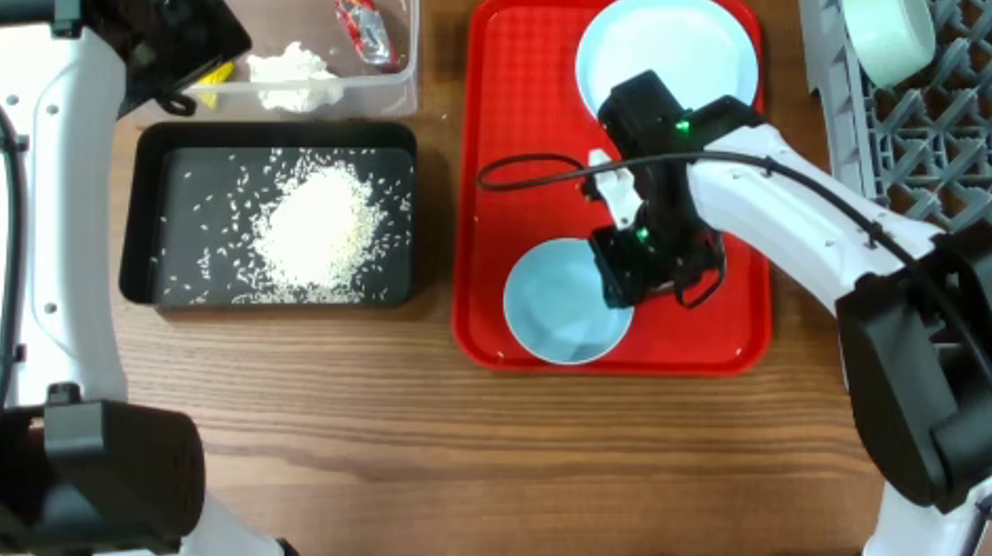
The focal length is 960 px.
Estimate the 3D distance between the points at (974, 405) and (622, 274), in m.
0.350
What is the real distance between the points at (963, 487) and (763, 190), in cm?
19.8
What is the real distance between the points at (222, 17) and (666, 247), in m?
0.369
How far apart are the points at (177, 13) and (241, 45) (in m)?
0.047
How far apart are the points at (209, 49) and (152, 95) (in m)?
0.049
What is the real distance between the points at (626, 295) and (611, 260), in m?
0.034
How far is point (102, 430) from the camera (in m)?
0.405
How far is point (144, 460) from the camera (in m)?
0.440
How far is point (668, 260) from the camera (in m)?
0.774
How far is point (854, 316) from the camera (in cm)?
47.0
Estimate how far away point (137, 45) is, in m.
0.542
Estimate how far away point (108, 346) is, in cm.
45.1
